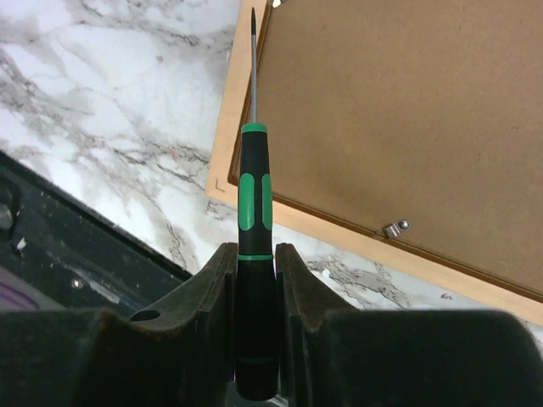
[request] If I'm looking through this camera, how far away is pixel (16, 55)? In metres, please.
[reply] Its depth is about 0.263 m.
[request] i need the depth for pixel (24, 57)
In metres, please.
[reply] About 0.262 m from the camera.
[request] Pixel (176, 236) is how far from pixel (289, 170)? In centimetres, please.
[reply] 12.2 cm or so.
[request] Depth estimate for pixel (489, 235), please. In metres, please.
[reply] I'd estimate 0.193 m.
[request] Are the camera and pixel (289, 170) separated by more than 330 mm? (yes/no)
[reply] no
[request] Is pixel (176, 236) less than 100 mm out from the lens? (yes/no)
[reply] no
